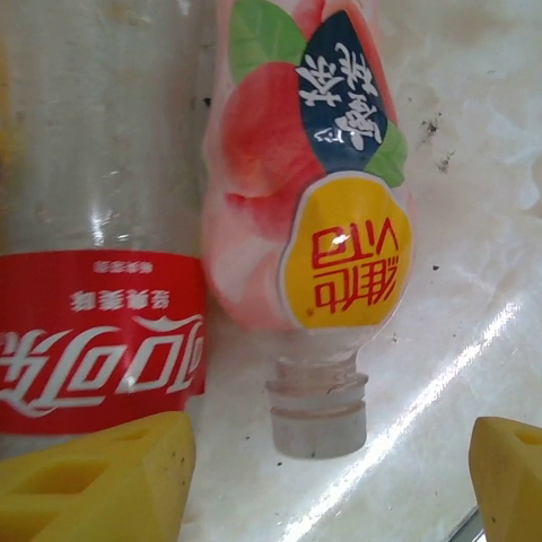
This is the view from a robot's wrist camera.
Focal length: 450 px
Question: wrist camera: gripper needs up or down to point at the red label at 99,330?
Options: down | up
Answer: up

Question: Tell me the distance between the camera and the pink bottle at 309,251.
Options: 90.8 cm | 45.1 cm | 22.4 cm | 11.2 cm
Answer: 11.2 cm

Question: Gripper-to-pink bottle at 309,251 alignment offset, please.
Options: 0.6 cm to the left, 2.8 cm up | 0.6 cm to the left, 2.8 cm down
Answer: 0.6 cm to the left, 2.8 cm up

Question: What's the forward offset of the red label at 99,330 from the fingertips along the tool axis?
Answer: 2.3 cm

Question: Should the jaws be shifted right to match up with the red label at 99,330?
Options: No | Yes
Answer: No

